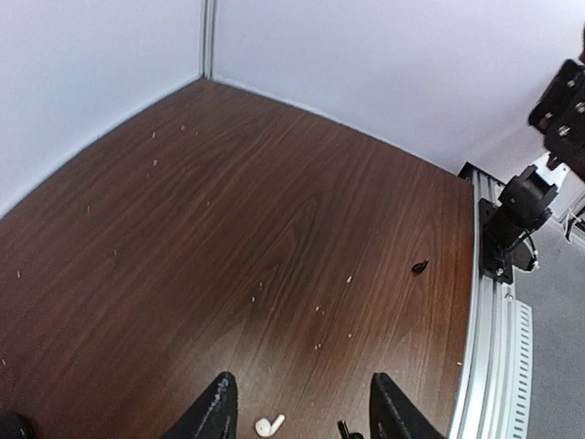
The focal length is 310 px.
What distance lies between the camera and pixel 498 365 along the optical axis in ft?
1.084

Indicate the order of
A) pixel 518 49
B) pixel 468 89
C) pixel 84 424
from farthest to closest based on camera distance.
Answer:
pixel 468 89 → pixel 518 49 → pixel 84 424

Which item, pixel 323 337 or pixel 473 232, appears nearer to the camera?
pixel 323 337

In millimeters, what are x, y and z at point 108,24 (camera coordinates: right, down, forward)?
(-350, -372, 400)

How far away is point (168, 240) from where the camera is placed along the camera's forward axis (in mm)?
375

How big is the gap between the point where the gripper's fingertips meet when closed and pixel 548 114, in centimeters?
23.8

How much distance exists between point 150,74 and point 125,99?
3.28 inches

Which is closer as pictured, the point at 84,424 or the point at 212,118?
the point at 84,424

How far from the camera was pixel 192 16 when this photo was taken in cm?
58.3

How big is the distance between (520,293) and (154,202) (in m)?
0.598

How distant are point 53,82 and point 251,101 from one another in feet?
1.375

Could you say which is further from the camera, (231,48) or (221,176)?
(231,48)

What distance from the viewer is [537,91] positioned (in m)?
0.447

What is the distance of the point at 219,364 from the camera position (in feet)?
0.952

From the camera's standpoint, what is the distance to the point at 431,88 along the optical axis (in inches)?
21.94

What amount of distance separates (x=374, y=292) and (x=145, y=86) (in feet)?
2.025

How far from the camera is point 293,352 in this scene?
0.314 metres

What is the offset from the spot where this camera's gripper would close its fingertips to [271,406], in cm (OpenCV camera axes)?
(-3.0, 12.4, 17.8)

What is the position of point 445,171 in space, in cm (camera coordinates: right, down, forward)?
(30.9, -12.2, 59.9)

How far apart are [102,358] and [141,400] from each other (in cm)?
6.3

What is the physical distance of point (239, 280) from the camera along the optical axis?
359 millimetres

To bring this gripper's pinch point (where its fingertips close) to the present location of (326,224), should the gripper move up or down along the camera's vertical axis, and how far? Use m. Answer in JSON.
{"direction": "up", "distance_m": 0.059}

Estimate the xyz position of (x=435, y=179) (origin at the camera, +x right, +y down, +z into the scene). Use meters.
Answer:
(0.271, -0.098, 0.571)

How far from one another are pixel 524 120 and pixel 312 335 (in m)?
0.599

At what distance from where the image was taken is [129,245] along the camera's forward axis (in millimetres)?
358

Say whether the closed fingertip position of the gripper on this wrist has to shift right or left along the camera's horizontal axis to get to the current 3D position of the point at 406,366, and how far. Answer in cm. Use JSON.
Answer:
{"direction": "right", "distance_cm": 12.2}

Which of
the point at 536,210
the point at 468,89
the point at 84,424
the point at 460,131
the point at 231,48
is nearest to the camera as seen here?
the point at 84,424
